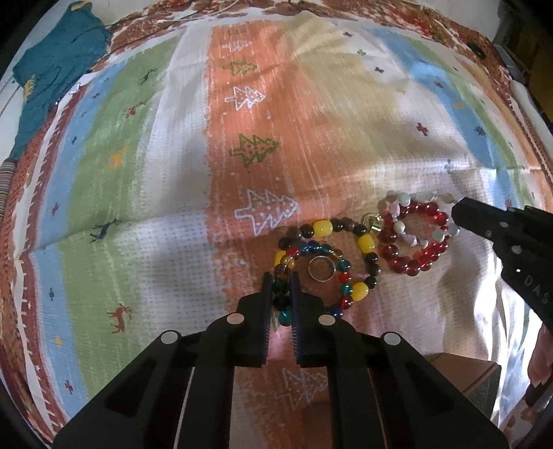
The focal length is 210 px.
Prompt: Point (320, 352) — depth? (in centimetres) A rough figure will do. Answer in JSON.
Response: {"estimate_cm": 6}

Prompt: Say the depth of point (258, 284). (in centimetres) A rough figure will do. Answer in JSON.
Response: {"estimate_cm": 14}

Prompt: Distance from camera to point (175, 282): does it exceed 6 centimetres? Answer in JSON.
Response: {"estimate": true}

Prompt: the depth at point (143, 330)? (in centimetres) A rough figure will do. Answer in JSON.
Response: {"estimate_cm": 12}

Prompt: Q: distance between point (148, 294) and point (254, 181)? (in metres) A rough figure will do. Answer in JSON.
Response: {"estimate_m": 0.12}

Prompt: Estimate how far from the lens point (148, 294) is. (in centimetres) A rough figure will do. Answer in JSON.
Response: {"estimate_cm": 13}

